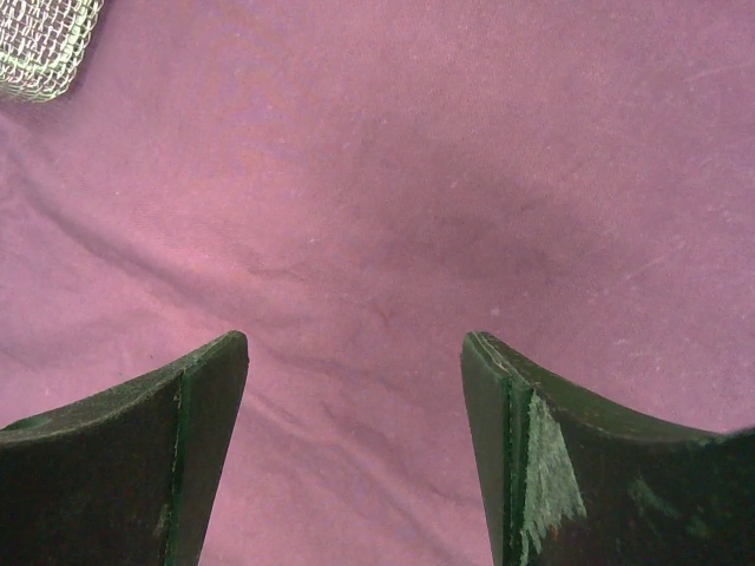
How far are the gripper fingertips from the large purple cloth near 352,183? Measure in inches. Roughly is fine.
I estimate 4 inches.
